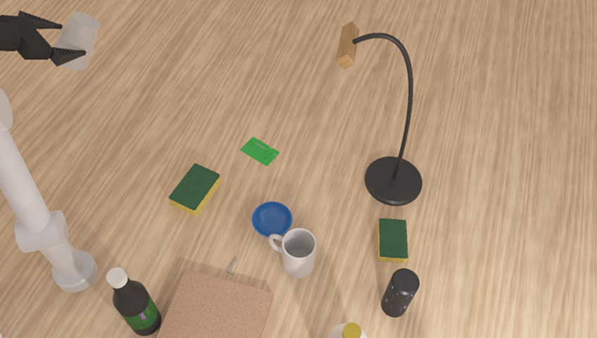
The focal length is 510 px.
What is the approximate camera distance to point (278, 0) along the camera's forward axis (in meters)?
1.619

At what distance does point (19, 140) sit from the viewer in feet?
4.207

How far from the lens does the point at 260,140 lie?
4.267 ft

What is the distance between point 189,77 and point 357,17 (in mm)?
551

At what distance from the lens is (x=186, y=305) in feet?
3.365

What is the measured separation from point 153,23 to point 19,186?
850 mm

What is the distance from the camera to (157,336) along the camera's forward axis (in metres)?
0.990

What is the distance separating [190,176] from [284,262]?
308mm

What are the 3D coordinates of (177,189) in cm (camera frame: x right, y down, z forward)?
(-27.7, 4.6, 117.2)

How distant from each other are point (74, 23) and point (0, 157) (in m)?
0.429

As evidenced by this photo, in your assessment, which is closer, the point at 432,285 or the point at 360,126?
the point at 432,285

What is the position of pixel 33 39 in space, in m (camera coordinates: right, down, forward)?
(-0.528, -0.259, 1.023)

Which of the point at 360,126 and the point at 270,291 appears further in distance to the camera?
the point at 360,126

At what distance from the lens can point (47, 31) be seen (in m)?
1.511

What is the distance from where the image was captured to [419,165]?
4.169 feet

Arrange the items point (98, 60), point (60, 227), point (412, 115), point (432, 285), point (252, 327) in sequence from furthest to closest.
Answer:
1. point (98, 60)
2. point (412, 115)
3. point (432, 285)
4. point (252, 327)
5. point (60, 227)

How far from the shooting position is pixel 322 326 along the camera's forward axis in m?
1.037
